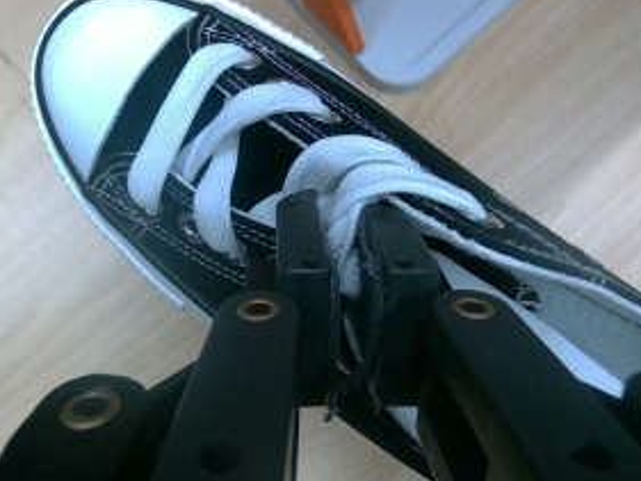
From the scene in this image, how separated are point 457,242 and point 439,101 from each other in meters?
0.157

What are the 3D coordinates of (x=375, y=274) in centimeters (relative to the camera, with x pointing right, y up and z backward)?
(1.0, -0.6, -9.1)

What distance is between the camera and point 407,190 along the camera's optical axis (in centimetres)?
11.5

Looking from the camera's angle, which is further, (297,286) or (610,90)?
(610,90)

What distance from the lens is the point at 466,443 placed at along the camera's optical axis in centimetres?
7.3

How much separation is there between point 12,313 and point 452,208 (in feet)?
0.732

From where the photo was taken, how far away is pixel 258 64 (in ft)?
0.492

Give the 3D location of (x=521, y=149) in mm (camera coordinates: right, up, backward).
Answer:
(99, 45, -249)

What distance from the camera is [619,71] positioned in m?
0.254

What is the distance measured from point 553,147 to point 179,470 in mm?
248

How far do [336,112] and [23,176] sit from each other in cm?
18.4

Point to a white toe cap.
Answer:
(96, 69)

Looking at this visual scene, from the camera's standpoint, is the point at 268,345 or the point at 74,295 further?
the point at 74,295

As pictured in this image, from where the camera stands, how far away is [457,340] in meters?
0.071

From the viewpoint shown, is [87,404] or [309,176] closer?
[87,404]

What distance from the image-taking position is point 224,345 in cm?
7.0

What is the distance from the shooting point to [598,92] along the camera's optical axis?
25.2cm

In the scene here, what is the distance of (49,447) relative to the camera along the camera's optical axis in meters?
0.054
